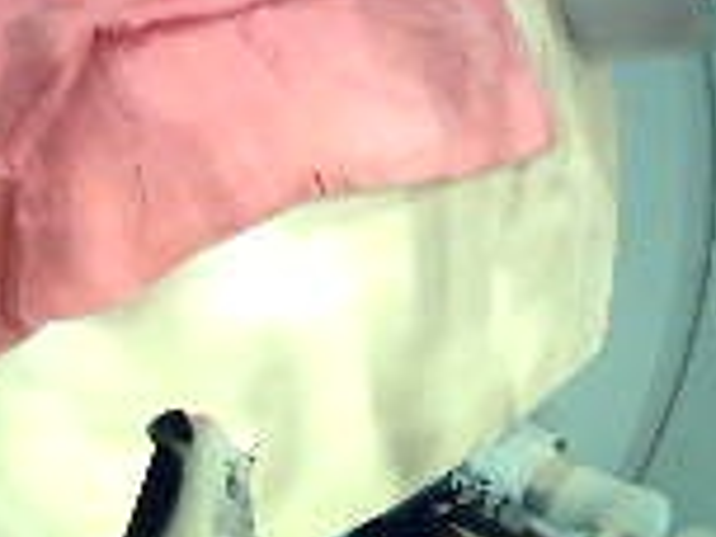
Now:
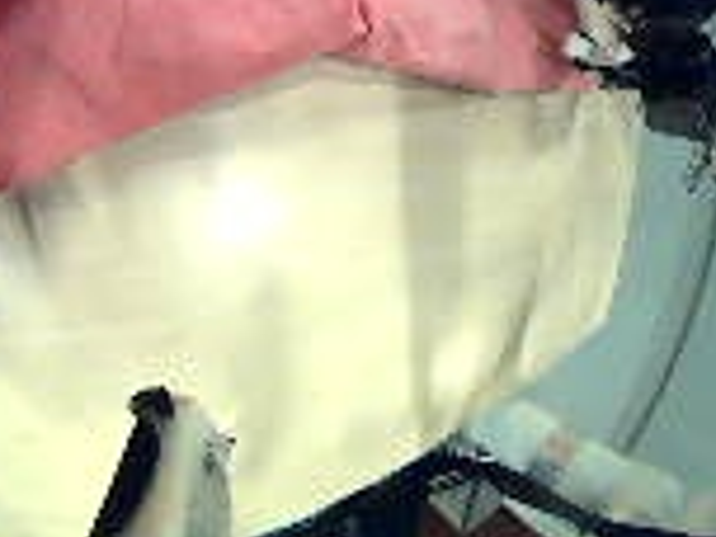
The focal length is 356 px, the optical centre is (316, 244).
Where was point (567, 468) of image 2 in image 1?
[561, 494]
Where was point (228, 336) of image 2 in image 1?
[242, 406]
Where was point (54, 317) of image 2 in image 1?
[109, 402]
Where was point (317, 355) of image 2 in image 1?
[316, 415]
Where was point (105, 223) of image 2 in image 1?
[144, 334]
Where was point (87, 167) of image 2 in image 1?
[126, 295]
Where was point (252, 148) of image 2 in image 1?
[249, 267]
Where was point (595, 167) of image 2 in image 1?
[572, 212]
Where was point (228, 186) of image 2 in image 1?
[233, 297]
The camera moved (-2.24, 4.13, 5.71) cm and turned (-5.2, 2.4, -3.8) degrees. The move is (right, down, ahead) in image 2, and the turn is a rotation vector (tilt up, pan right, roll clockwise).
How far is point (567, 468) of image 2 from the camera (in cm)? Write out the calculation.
Same point in image 1: (561, 494)
Lens distortion: too large to triangulate
Depth ≈ 31.9 cm
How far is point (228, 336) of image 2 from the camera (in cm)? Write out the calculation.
Same point in image 1: (242, 406)
Lens distortion: too large to triangulate
Depth ≈ 20.4 cm
